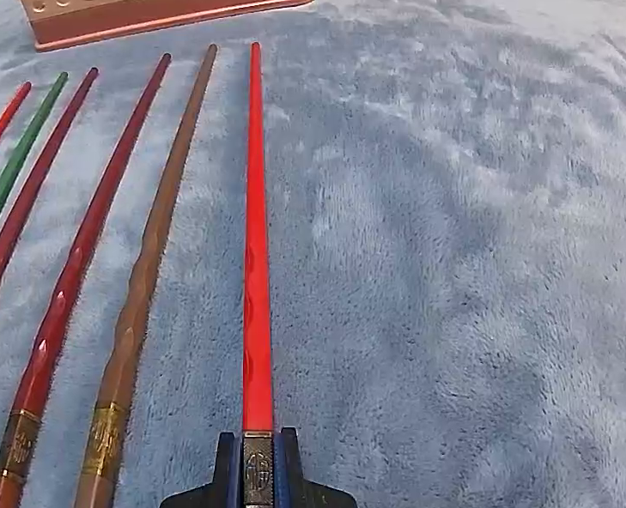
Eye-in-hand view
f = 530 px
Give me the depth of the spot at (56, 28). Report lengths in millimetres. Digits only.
295
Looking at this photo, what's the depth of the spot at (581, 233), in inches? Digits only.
6.3
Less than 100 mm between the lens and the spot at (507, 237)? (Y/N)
N
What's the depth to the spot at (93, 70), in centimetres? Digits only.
25.9
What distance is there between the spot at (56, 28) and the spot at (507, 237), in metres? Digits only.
0.298
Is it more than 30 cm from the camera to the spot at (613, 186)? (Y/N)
N
